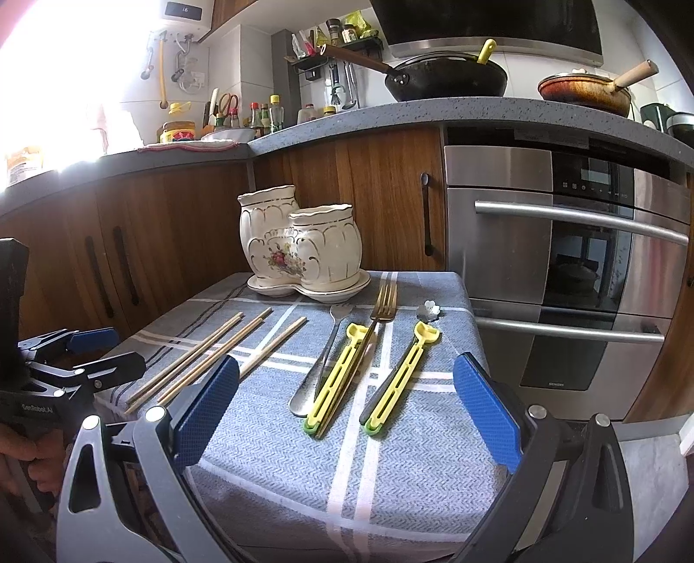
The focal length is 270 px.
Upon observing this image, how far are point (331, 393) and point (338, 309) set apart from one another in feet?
0.457

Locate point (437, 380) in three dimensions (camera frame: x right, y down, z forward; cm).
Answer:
(7.2, 7.4, 18.6)

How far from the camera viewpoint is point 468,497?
0.306 ft

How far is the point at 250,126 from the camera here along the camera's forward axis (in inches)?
32.12

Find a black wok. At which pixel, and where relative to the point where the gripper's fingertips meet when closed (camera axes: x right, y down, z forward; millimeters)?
(446,79), offset (242, -520, 329)

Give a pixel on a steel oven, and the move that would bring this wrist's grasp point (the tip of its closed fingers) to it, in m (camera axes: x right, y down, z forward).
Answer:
(563, 260), offset (0.390, -0.080, 0.226)

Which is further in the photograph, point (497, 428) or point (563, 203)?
point (563, 203)

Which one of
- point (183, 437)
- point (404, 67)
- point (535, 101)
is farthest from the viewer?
point (404, 67)

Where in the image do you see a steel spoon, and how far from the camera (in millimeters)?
(320, 363), 222 millimeters

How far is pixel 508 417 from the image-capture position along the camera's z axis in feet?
0.209

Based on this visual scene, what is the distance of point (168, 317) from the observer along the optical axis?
0.342m

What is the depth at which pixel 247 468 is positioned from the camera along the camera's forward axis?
126 millimetres

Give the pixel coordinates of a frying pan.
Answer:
(585, 92)

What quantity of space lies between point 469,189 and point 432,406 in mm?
381

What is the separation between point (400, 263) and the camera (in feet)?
1.718

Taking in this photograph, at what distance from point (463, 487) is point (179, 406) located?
14.0cm

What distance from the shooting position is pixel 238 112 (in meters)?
0.858

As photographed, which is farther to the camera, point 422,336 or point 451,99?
point 451,99

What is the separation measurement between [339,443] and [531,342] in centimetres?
48.1

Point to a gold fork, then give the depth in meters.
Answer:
[384,303], 0.318 meters

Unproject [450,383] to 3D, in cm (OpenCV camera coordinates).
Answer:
(8.0, 7.5, 18.1)

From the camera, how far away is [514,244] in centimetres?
39.7
